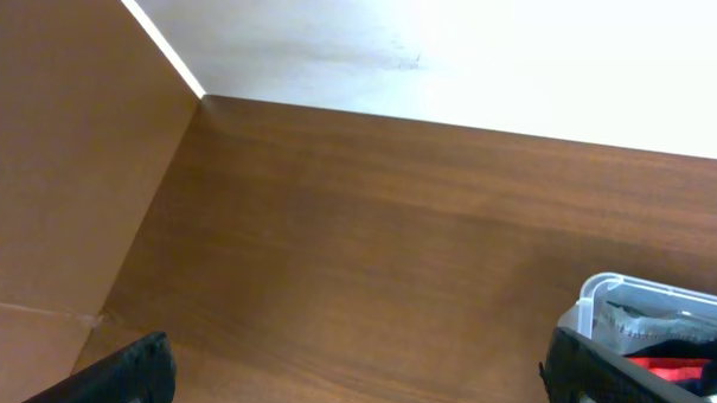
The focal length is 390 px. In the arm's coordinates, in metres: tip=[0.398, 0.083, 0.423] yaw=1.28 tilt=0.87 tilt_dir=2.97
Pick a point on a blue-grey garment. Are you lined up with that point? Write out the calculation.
Blue-grey garment: at (627, 331)
Going straight down, the gripper lands at: (410, 375)
Error right in the picture ≈ 0.221 m
Error up in the picture ≈ 0.041 m
Picture right, in the arm's axes = (cos(yaw), sin(yaw)) = (cos(1.28), sin(1.28)) = (0.287, 0.958)
Picture up, in the arm's axes = (-sin(yaw), cos(yaw)) = (-0.958, 0.287)
Move = error right × picture right + error up × picture up = 0.221 × (0.287, 0.958) + 0.041 × (-0.958, 0.287) = (0.024, 0.223) m
Goal = tip + move = (0.398, 0.083) + (0.024, 0.223) = (0.422, 0.306) m
Distance to move = √(0.024² + 0.223²) = 0.224 m
Lined up (within 0.02 m)? 0.224 ≥ 0.02, so no
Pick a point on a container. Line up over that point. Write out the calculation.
Container: at (659, 300)
Going straight down, the gripper lands at: (410, 375)
Error right in the picture ≈ 0.252 m
Error up in the picture ≈ 0.069 m
Picture right, in the arm's axes = (cos(yaw), sin(yaw)) = (cos(1.28), sin(1.28)) = (0.287, 0.958)
Picture up, in the arm's axes = (-sin(yaw), cos(yaw)) = (-0.958, 0.287)
Move = error right × picture right + error up × picture up = 0.252 × (0.287, 0.958) + 0.069 × (-0.958, 0.287) = (0.006, 0.261) m
Goal = tip + move = (0.398, 0.083) + (0.006, 0.261) = (0.404, 0.344) m
Distance to move = √(0.006² + 0.261²) = 0.261 m
Lined up before moving (within 0.02 m)? 0.261 ≥ 0.02, so no
